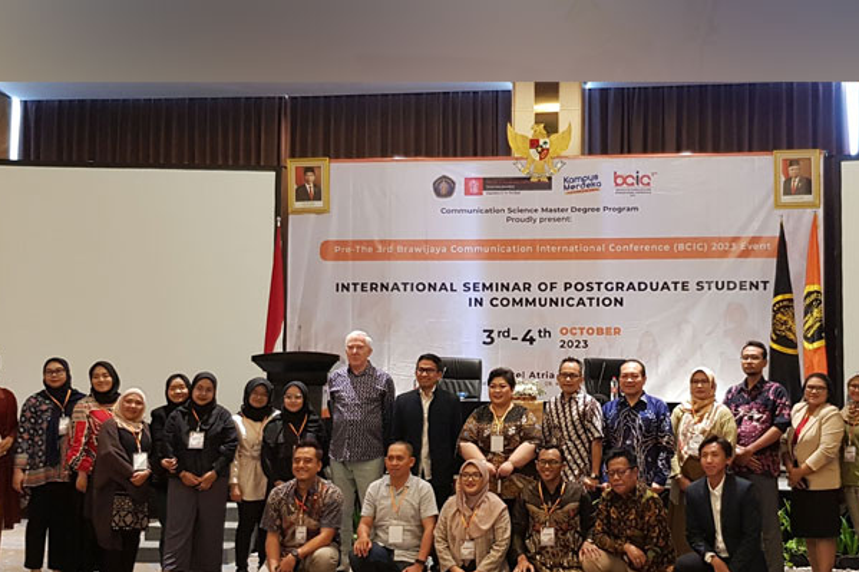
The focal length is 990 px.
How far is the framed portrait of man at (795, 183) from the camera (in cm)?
612.5
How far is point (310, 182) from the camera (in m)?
6.48
